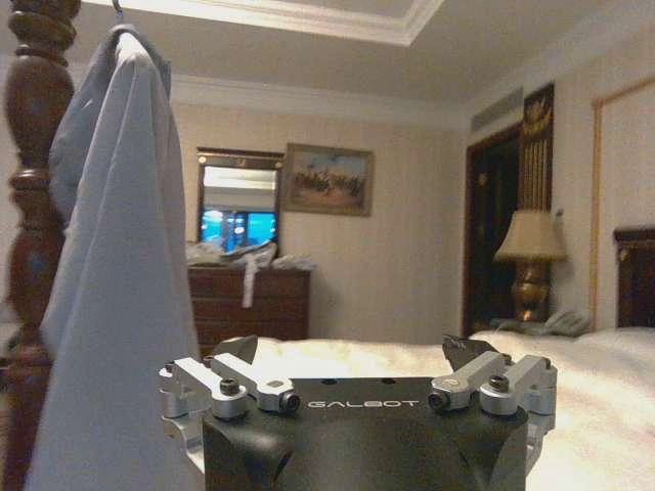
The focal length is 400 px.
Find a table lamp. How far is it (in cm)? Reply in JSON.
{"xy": [530, 244], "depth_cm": 254.6}
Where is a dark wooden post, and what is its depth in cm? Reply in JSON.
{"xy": [39, 86], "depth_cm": 53.3}
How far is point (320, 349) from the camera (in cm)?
161.5
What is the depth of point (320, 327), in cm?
373.2
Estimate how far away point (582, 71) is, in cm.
259.6
